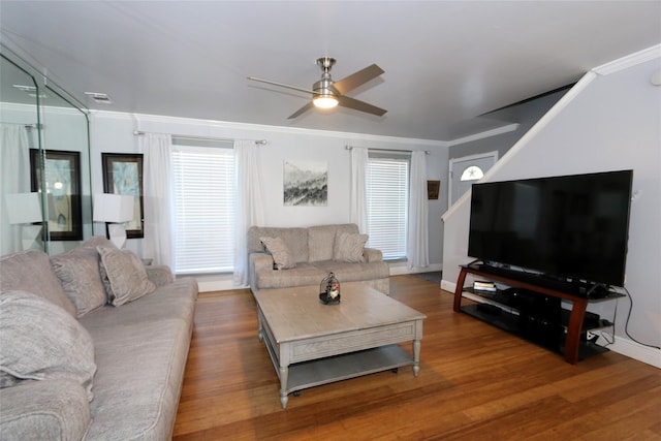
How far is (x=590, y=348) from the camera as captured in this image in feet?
8.72

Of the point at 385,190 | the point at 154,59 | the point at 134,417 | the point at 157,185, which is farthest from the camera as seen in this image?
the point at 385,190

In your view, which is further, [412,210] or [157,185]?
[412,210]

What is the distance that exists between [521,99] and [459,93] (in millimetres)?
797

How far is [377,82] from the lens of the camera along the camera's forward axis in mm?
2883

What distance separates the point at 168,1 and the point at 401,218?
14.9ft

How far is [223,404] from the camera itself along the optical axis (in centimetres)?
197

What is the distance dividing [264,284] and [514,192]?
9.49 ft

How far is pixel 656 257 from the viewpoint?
7.93 feet

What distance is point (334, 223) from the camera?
16.4 ft

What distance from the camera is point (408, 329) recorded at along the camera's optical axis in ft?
7.30

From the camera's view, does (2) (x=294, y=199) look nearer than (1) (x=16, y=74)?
No

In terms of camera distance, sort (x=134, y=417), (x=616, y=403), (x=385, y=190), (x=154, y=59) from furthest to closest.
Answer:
(x=385, y=190), (x=154, y=59), (x=616, y=403), (x=134, y=417)

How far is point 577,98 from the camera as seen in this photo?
2893 mm

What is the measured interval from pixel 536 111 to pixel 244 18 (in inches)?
151

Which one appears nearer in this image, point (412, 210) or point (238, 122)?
point (238, 122)

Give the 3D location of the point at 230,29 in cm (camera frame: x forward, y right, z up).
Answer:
(204, -66, 127)

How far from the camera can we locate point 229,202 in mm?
4500

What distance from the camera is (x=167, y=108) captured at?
373 cm

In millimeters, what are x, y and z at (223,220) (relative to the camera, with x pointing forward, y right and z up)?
(4492, -1566, 0)

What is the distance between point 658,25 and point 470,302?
3061 mm

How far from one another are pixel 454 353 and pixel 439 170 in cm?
388

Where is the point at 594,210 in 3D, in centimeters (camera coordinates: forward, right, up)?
(249, 214, 8)
